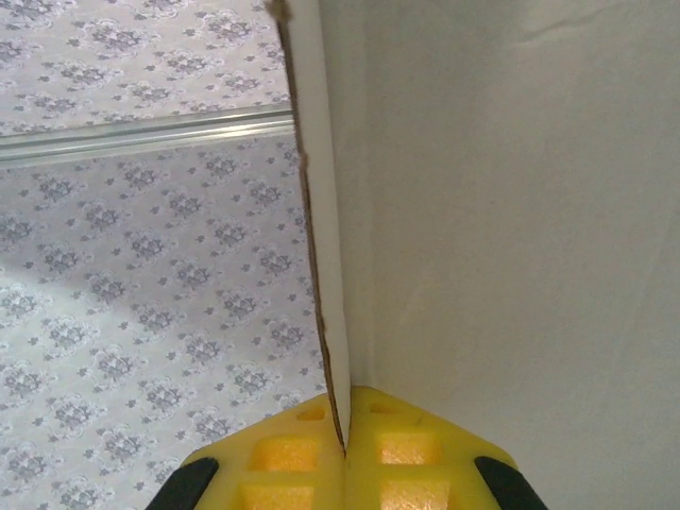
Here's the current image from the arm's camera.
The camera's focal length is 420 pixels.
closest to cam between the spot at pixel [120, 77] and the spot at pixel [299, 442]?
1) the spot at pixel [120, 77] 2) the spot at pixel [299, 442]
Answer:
2) the spot at pixel [299, 442]
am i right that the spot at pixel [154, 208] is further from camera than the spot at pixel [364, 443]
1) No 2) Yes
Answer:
2) Yes
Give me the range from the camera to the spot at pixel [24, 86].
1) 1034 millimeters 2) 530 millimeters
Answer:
2) 530 millimeters
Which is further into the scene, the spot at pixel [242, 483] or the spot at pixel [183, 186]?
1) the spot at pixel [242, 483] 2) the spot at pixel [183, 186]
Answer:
2) the spot at pixel [183, 186]
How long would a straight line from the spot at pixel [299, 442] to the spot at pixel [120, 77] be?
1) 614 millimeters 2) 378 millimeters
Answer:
1) 614 millimeters
